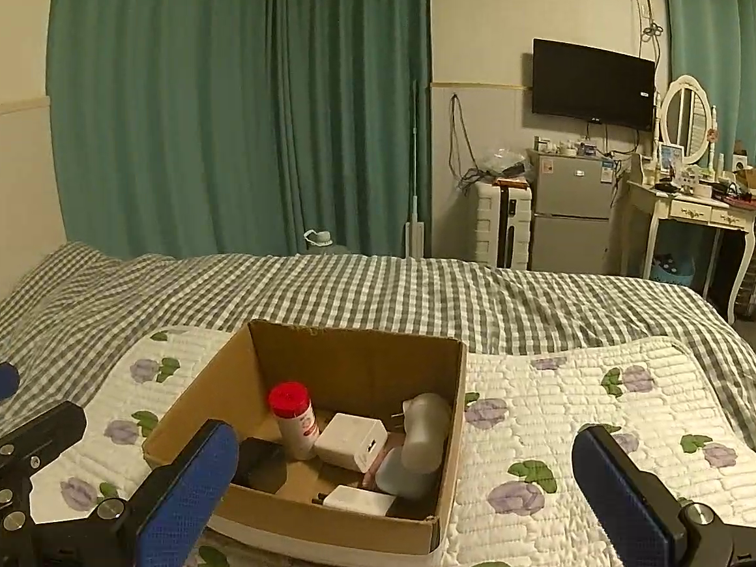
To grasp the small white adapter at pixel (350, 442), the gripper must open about 0.058 m.
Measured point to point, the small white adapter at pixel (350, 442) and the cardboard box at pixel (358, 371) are 0.074 m apart.
